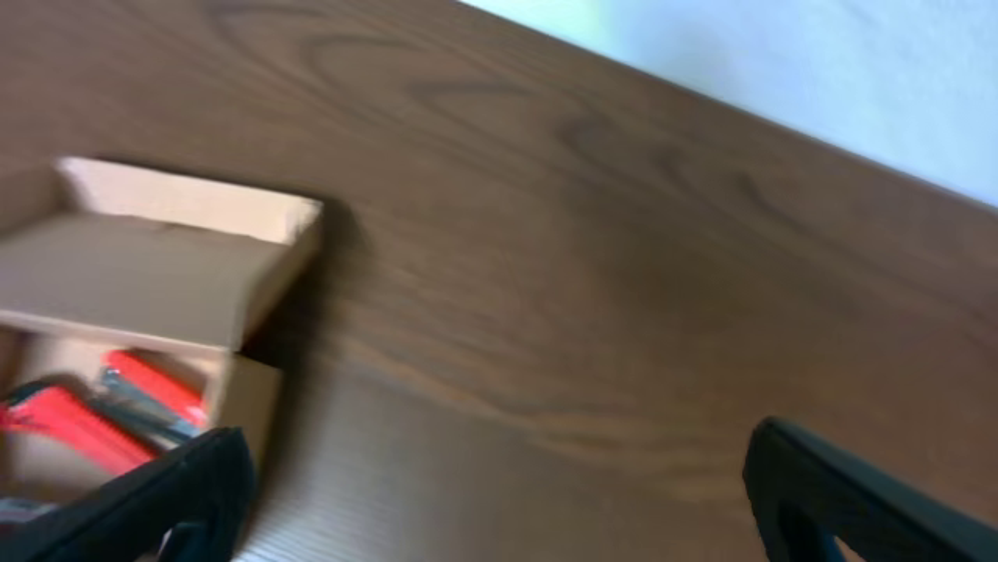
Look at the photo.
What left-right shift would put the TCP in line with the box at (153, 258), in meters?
0.247 meters to the left
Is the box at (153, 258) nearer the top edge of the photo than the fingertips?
yes
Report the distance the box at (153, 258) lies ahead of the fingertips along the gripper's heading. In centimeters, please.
~26.0 centimeters
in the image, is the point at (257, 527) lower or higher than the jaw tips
lower
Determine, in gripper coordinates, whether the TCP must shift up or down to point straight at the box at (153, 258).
down
